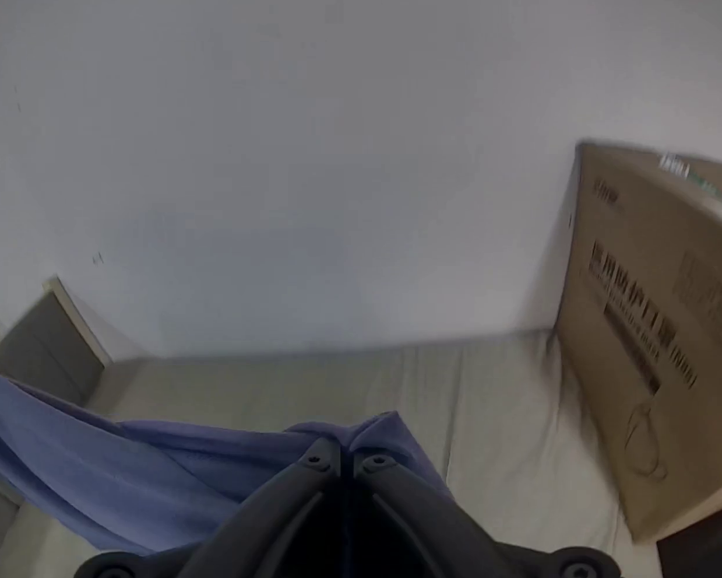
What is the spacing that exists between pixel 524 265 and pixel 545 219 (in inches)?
4.78

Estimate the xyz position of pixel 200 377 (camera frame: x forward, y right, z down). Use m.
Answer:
(0.852, -0.459, 0.250)

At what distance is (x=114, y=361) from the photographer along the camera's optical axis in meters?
0.973

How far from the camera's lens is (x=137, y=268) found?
30.54 inches

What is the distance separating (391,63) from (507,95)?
0.744ft

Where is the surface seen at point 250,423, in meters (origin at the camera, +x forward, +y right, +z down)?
(0.695, -0.253, 0.310)

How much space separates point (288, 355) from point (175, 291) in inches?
14.34

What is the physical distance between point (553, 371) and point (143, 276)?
108.7 cm

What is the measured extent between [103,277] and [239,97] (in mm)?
679

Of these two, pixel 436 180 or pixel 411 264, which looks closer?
pixel 436 180

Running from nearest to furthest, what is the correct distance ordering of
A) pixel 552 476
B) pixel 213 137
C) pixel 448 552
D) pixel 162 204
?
pixel 448 552 → pixel 552 476 → pixel 213 137 → pixel 162 204

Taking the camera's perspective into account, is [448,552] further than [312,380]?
No

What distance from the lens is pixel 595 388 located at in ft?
1.887

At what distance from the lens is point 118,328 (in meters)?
0.903

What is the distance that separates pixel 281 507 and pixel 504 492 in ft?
1.917

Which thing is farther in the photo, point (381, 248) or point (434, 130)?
point (381, 248)

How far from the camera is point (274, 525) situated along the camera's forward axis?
5.9 centimetres

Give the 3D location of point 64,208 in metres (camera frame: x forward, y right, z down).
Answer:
(0.666, -0.826, -0.240)

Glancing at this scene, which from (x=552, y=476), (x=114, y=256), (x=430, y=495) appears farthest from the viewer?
(x=114, y=256)

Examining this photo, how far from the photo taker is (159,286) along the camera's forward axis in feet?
2.638

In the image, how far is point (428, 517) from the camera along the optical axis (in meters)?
0.063

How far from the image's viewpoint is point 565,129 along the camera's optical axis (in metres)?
0.548

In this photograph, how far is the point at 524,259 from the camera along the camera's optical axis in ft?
2.362
